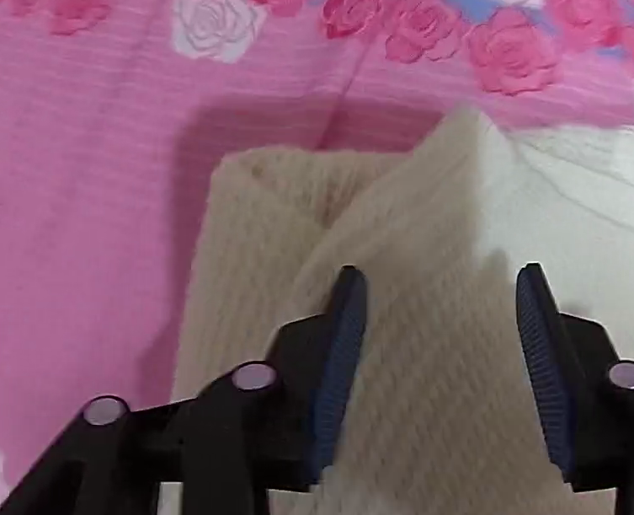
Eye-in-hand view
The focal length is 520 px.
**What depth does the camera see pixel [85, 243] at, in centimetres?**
The camera is 16.9 centimetres from pixel [85, 243].

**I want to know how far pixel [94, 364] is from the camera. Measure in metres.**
0.164 metres.

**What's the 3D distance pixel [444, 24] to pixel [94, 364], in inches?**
Approximately 6.7 inches.

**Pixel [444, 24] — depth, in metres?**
Its depth is about 0.168 metres.

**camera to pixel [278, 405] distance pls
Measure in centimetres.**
Its depth is about 8.5 centimetres.

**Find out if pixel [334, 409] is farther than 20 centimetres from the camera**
nope

